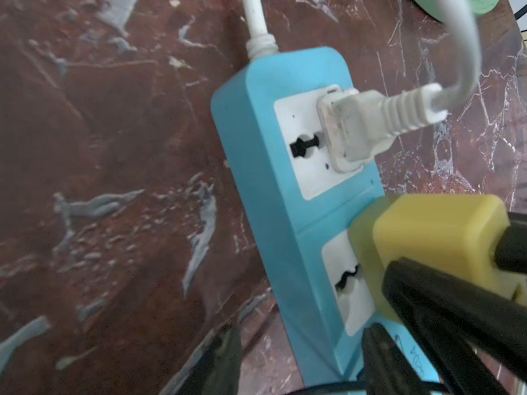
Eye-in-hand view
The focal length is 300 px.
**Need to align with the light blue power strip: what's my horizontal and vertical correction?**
0.2cm left, 2.7cm up.

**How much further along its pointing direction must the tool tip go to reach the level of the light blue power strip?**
1.8cm.

